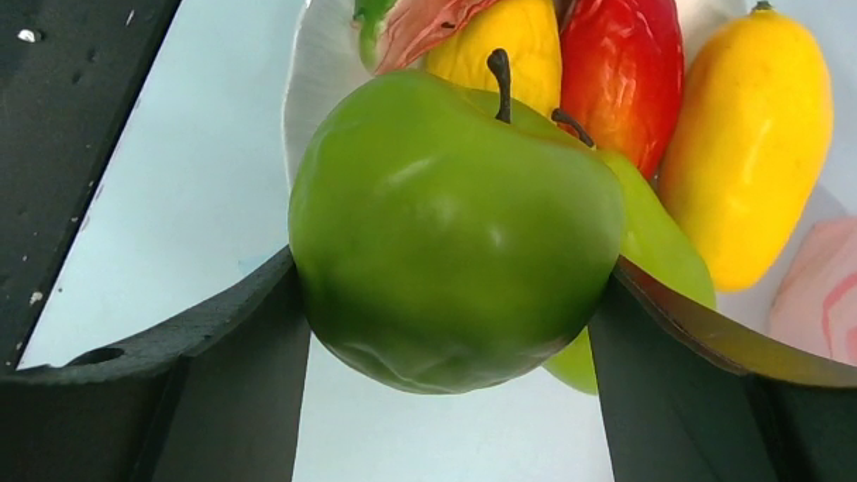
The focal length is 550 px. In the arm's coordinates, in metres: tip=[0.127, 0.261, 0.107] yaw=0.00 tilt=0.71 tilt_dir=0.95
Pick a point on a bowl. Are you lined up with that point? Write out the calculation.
Bowl: pixel (317, 4)
Where the gripper would land, going straight down: (453, 253)
Offset right in the image ≈ -0.019 m
Offset up in the image ≈ 0.064 m
Image right, in the arm's axes = (cos(yaw), sin(yaw)) = (cos(0.00), sin(0.00)) = (1.000, 0.000)
Image up, in the arm's axes = (-sin(yaw), cos(yaw)) = (0.000, 1.000)
Move = offset right * image right + offset up * image up = -0.019 * (1.000, 0.000) + 0.064 * (0.000, 1.000) = (-0.019, 0.064) m
New position = tip + move = (0.127, 0.261) + (-0.019, 0.064) = (0.108, 0.325) m
Distance to move = sqrt((-0.019)^2 + 0.064^2) = 0.067 m
Lined up (within 0.02 m)? 0.067 >= 0.02, so no
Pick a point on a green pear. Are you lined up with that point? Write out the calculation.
Green pear: pixel (451, 230)
Where the gripper would land, going straight down: (453, 253)
Offset right in the image ≈ -0.018 m
Offset up in the image ≈ 0.024 m
Image right, in the arm's axes = (cos(yaw), sin(yaw)) = (cos(0.00), sin(0.00)) = (1.000, 0.000)
Image up, in the arm's axes = (-sin(yaw), cos(yaw)) = (0.000, 1.000)
Move = offset right * image right + offset up * image up = -0.018 * (1.000, 0.000) + 0.024 * (0.000, 1.000) = (-0.018, 0.024) m
New position = tip + move = (0.127, 0.261) + (-0.018, 0.024) = (0.109, 0.285) m
Distance to move = sqrt((-0.018)^2 + 0.024^2) = 0.030 m
Lined up (within 0.02 m)? 0.030 >= 0.02, so no
